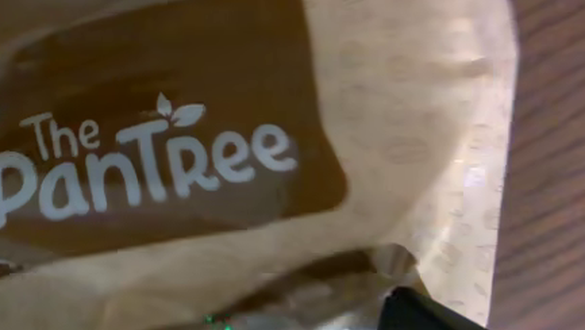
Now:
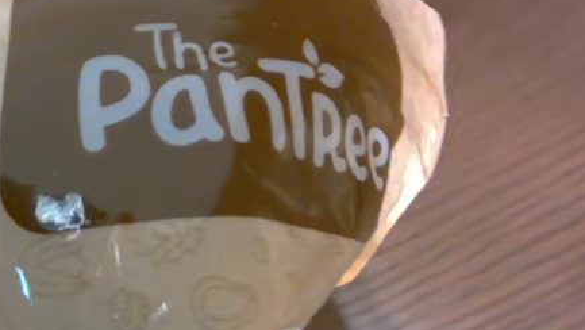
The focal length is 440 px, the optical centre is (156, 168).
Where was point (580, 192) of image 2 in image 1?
out of view
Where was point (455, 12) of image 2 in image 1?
out of view
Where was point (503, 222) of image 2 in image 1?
out of view
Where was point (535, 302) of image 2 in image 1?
out of view
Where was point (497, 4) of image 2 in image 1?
out of view
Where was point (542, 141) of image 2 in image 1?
out of view
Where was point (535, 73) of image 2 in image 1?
out of view
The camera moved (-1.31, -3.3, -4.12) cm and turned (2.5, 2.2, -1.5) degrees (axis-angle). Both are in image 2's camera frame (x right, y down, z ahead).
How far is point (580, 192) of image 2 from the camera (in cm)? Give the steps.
Same point in image 1: out of view, so can't triangulate
Estimated depth ≈ 13.3 cm
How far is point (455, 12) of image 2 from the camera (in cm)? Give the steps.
Same point in image 1: out of view, so can't triangulate
Estimated depth ≈ 12.6 cm
